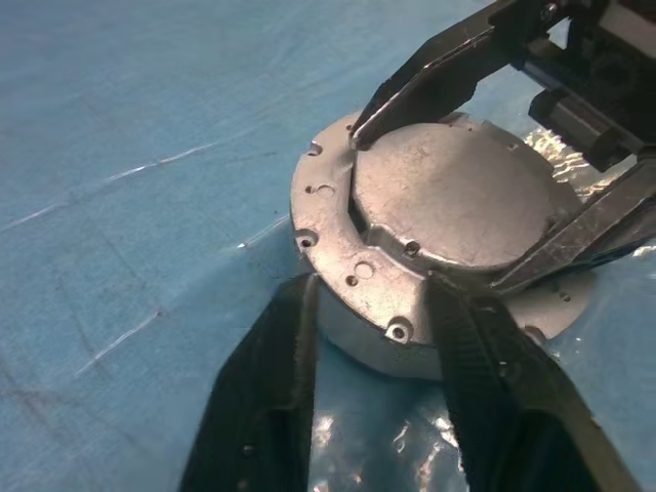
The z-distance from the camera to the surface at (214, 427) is 64 mm.
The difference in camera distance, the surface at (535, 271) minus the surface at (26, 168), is -79 mm.
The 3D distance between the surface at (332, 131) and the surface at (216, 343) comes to 79 mm.
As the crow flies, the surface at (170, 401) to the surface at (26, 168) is 129 mm.
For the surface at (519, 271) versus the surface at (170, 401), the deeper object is the surface at (170, 401).
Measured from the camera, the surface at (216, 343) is 129 mm away.
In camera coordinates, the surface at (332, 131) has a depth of 136 mm.
